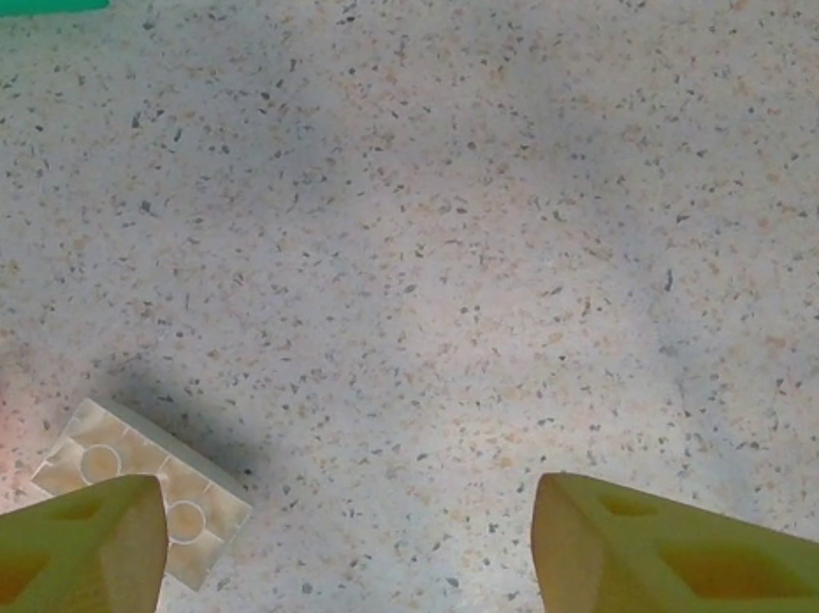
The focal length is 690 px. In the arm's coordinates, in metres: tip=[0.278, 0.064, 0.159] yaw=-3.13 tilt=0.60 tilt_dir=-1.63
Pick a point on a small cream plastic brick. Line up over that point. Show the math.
Small cream plastic brick: at (108, 441)
Where the gripper would land: (326, 414)
Error right in the image ≈ -0.068 m
Error up in the image ≈ -0.006 m
Image right, in the arm's axes = (cos(yaw), sin(yaw)) = (cos(-3.13), sin(-3.13)) = (-1.000, -0.012)
Image up, in the arm's axes = (-sin(yaw), cos(yaw)) = (0.012, -1.000)
Move = error right · image right + error up · image up = -0.068 · (-1.000, -0.012) + (-0.006) · (0.012, -1.000) = (0.068, 0.007) m
Goal = tip + move = (0.278, 0.064) + (0.068, 0.007) = (0.346, 0.071) m
Distance to move = √(0.068² + 0.007²) = 0.068 m
Lined up already (within 0.02 m)? 0.068 ≥ 0.02, so no
